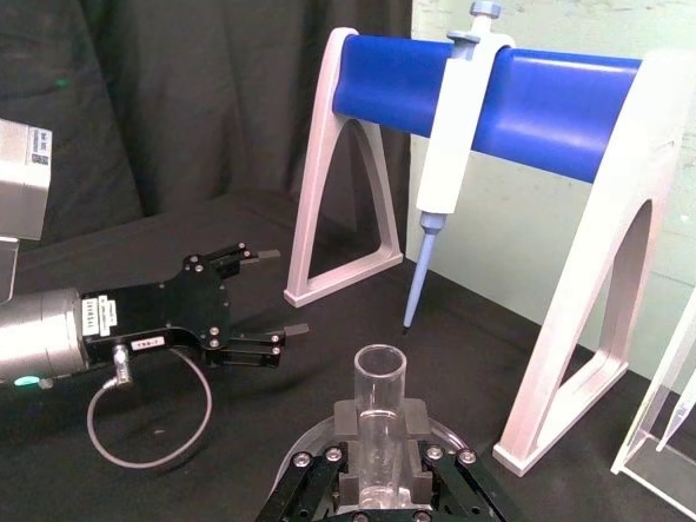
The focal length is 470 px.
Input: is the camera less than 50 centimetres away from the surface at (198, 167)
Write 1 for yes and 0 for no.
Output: 0
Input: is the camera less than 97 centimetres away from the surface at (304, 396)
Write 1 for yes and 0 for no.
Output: 1
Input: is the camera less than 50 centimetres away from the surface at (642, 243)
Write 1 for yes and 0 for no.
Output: 1
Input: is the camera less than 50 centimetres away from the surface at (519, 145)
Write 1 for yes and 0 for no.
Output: 1
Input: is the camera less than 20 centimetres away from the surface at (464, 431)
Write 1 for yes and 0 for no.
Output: 0
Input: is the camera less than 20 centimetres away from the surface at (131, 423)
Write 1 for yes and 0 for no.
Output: 0
